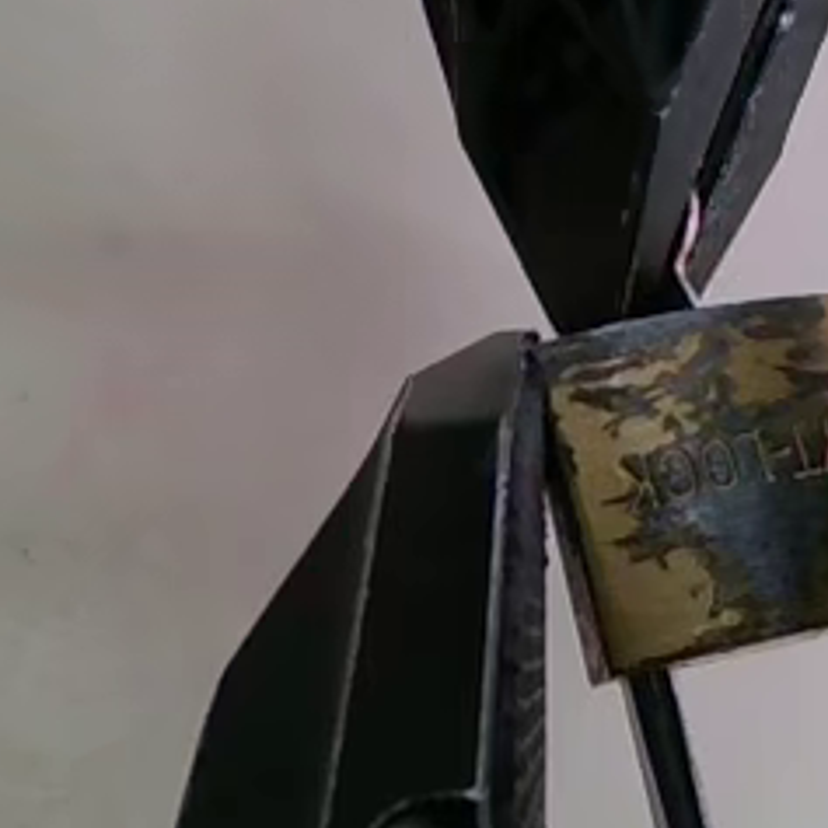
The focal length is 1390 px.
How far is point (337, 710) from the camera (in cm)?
6.3
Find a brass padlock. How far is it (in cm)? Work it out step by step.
Location: (731, 504)
Endpoints: (685, 312), (762, 642)
Apparent size = √((762 - 685)² + (642 - 312)²) = 339 px
Physical size ≈ 2.3 cm
Distance = focal length · physical size / apparent size = 1390 · 2.3 / 339 = 9.4 cm
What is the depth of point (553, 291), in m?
0.11
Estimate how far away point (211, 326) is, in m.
0.17
